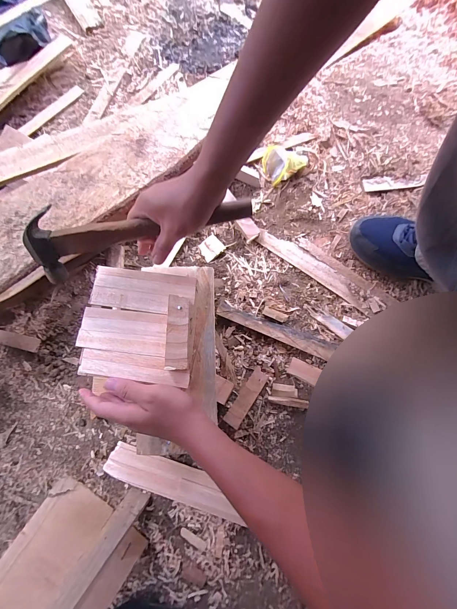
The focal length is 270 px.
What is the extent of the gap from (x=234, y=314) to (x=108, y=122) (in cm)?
44.5

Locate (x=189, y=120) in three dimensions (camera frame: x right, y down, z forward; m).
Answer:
(-0.082, -0.383, 0.554)

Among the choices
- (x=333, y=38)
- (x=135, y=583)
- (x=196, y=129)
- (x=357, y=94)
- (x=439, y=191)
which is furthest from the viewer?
(x=357, y=94)

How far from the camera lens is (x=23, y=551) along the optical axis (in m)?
0.36

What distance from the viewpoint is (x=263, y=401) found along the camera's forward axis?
1.613 feet

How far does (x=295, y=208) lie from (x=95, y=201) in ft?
1.31

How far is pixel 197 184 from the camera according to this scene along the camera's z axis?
0.927 feet

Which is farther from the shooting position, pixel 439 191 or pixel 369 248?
pixel 369 248

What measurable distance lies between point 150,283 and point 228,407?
10.43 inches

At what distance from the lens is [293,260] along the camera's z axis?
0.55 meters

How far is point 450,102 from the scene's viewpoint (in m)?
0.59

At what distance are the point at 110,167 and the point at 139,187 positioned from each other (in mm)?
62

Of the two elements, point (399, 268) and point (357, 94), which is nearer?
point (399, 268)

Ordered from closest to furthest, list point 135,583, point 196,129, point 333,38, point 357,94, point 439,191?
point 333,38, point 439,191, point 135,583, point 196,129, point 357,94

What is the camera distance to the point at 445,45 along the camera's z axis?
2.134 feet

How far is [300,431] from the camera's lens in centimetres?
48.3

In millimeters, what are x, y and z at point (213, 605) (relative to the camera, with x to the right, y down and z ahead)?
(-25, 487, 431)

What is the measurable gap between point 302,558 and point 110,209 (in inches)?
21.75

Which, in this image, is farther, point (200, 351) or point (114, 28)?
point (114, 28)

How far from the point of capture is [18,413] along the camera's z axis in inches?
19.61

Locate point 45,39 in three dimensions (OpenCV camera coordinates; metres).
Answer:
(-0.401, -0.582, 0.586)

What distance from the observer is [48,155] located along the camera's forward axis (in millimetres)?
472

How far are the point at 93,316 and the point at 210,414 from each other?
8.54 inches
